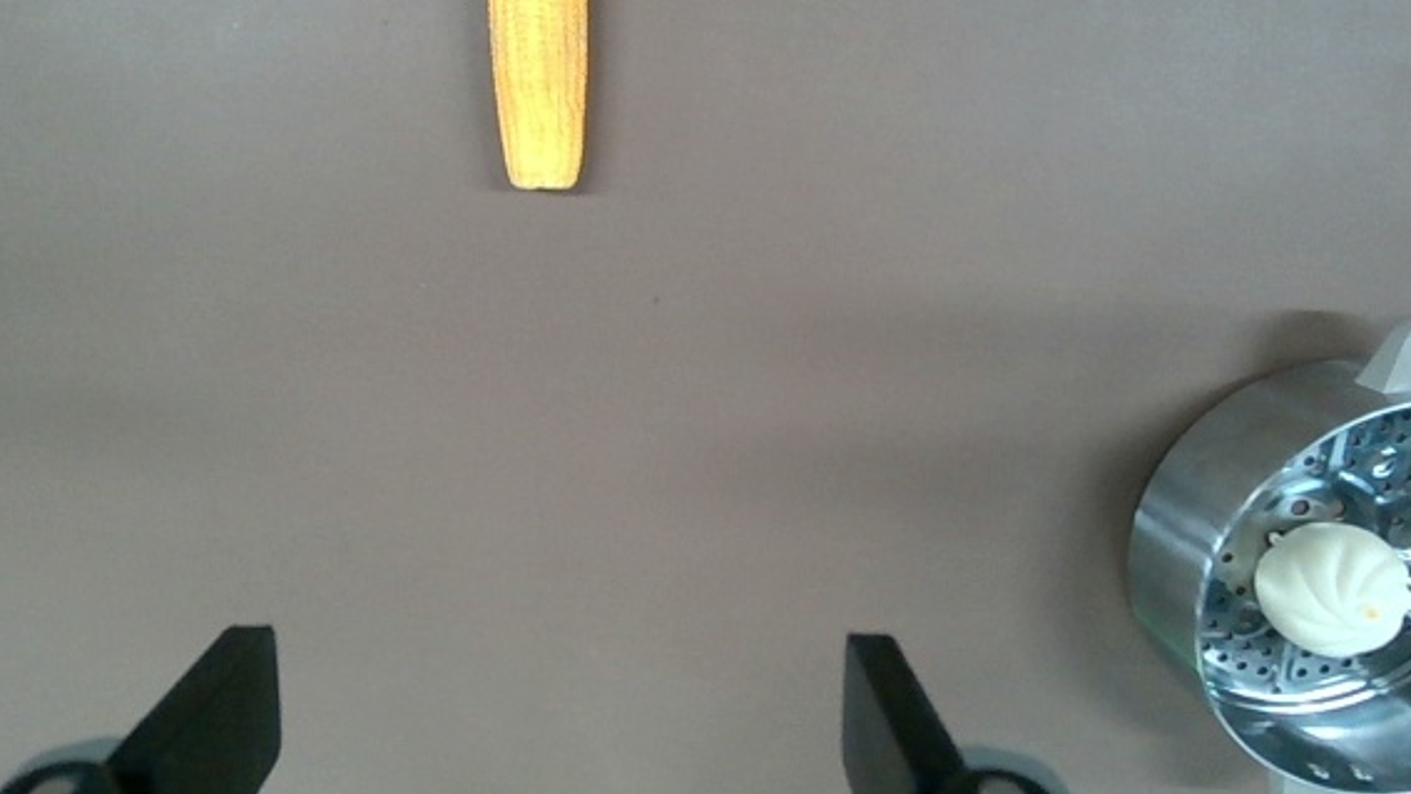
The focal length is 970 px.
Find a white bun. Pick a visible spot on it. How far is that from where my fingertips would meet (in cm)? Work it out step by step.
Where the fingertips would meet: at (570, 655), depth ≈ 16.4 cm
White bun: at (1330, 588), depth ≈ 55.2 cm
Ahead = object depth - fingertip depth = 55.2 - 16.4 = 38.8 cm
Right of the fingertips ≈ 41.4 cm
Down from the fingertips ≈ 10.4 cm
Straight-line distance = √(ahead² + right² + down²) = √(38.8² + 41.4² + 10.4²) = 57.7 cm
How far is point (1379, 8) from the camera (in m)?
0.523
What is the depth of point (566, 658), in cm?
60.9
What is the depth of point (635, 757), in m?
0.626
